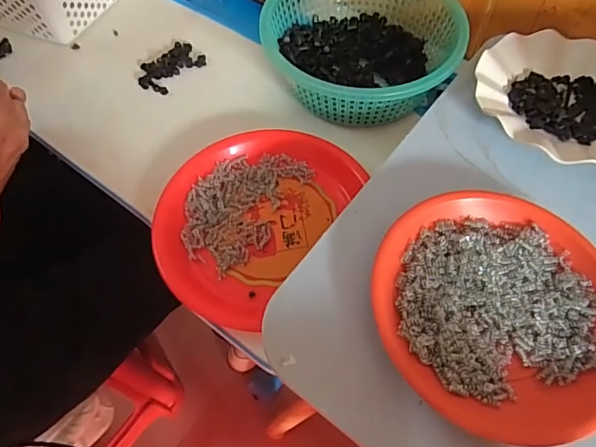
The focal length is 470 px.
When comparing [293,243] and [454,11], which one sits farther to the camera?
[454,11]

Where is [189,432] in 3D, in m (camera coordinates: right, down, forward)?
(-0.211, 0.406, 0.960)

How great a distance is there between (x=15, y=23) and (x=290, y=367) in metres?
0.608

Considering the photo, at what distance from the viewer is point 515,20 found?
549 millimetres

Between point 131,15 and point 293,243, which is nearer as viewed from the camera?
point 293,243

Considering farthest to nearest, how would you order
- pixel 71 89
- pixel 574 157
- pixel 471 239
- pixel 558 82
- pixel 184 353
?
pixel 184 353
pixel 71 89
pixel 558 82
pixel 574 157
pixel 471 239

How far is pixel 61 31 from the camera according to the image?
2.056ft

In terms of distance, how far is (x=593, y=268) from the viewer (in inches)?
15.13

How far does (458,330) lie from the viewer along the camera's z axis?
366mm

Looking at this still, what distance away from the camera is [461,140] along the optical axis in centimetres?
47.4

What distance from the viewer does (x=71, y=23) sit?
62.8 centimetres

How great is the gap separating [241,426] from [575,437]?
74.2cm

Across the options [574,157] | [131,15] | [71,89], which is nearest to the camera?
[574,157]

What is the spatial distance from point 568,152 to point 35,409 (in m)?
0.614

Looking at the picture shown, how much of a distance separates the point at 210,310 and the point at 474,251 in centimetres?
23.8

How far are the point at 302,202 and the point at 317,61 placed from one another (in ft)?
0.617

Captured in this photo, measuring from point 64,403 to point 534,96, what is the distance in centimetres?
62.2

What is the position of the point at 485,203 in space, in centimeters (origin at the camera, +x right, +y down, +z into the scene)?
(16.5, -1.8, 41.4)

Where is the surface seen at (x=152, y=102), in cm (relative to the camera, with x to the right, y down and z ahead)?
(-18.6, -15.5, 59.8)

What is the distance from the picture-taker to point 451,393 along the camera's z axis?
1.131 feet

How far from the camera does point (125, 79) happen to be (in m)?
0.616

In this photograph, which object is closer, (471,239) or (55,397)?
(471,239)

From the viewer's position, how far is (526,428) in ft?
1.102
